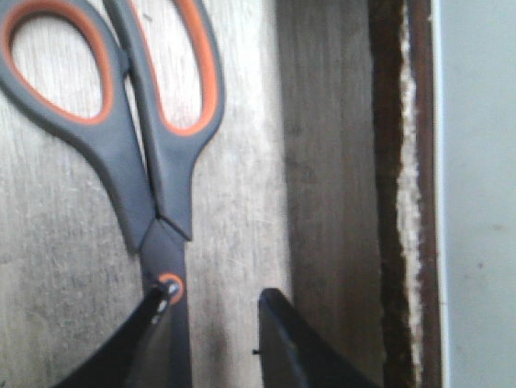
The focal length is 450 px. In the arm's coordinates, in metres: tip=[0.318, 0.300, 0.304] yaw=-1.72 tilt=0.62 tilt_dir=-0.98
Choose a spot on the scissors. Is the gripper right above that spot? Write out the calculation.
Scissors: pixel (151, 197)
Spot straight below the gripper: (150, 288)
Gap right in the picture: about 0.001 m
Gap up in the picture: about 0.035 m
Picture right, in the arm's axes = (cos(yaw), sin(yaw)) = (cos(-1.72), sin(-1.72)) = (-0.149, -0.989)
Picture up, in the arm's axes = (-sin(yaw), cos(yaw)) = (0.989, -0.149)
Move = gap right * picture right + gap up * picture up = 0.001 * (-0.149, -0.989) + 0.035 * (0.989, -0.149) = (0.034, -0.006) m
New position = tip + move = (0.318, 0.300) + (0.034, -0.006) = (0.352, 0.294) m
Distance to move = sqrt(0.034^2 + (-0.006)^2) = 0.035 m
Lined up (within 0.02 m)? 0.035 >= 0.02, so no
